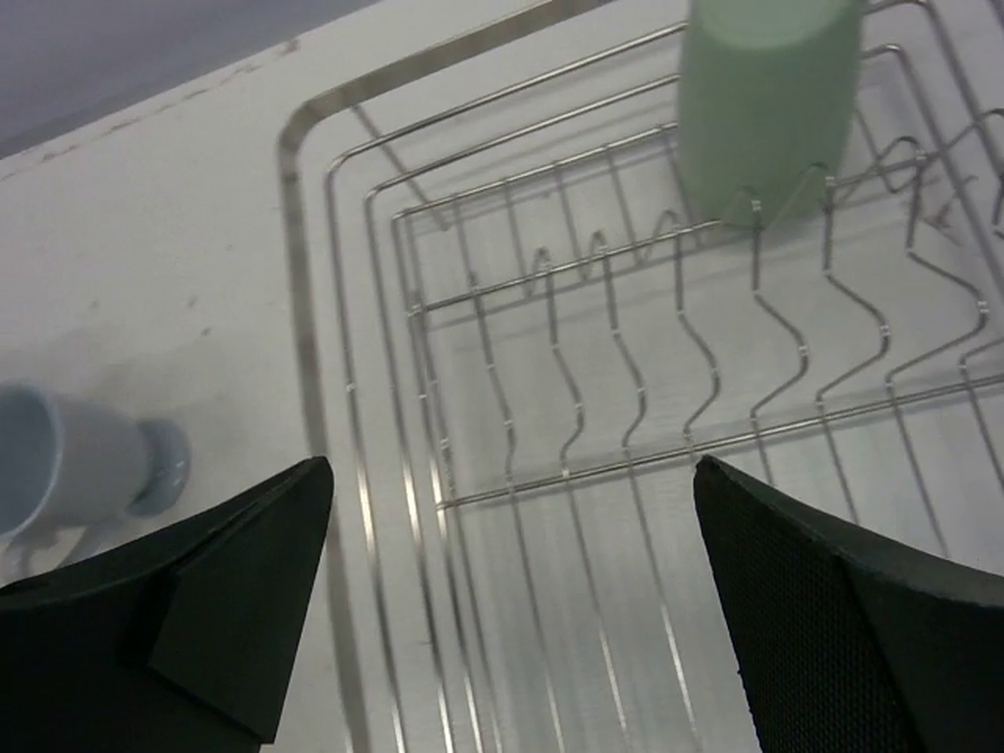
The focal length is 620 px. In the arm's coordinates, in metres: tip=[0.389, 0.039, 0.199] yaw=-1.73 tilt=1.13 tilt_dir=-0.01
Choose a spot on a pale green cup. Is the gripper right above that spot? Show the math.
Pale green cup: pixel (772, 66)
Spot straight below the gripper: (618, 500)
Gap right in the image ≈ 0.077 m
Gap up in the image ≈ 0.142 m
Image right, in the arm's axes = (cos(yaw), sin(yaw)) = (cos(-1.73), sin(-1.73)) = (-0.159, -0.987)
Image up, in the arm's axes = (-sin(yaw), cos(yaw)) = (0.987, -0.159)
Move = gap right × image right + gap up × image up = 0.077 × (-0.159, -0.987) + 0.142 × (0.987, -0.159) = (0.128, -0.099) m
Goal = tip + move = (0.389, 0.039) + (0.128, -0.099) = (0.517, -0.060) m
Length of the move = √(0.128² + (-0.099)²) = 0.162 m
Lined up (within 0.02 m)? 0.162 ≥ 0.02, so no
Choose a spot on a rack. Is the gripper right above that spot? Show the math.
Rack: pixel (556, 336)
Spot straight below the gripper: (618, 500)
Gap right in the image ≈ -0.032 m
Gap up in the image ≈ 0.090 m
Image right, in the arm's axes = (cos(yaw), sin(yaw)) = (cos(-1.73), sin(-1.73)) = (-0.159, -0.987)
Image up, in the arm's axes = (-sin(yaw), cos(yaw)) = (0.987, -0.159)
Move = gap right × image right + gap up × image up = -0.032 × (-0.159, -0.987) + 0.090 × (0.987, -0.159) = (0.094, 0.017) m
Goal = tip + move = (0.389, 0.039) + (0.094, 0.017) = (0.483, 0.056) m
Length of the move = √(0.094² + 0.017²) = 0.096 m
Lined up (within 0.02 m)? 0.096 ≥ 0.02, so no
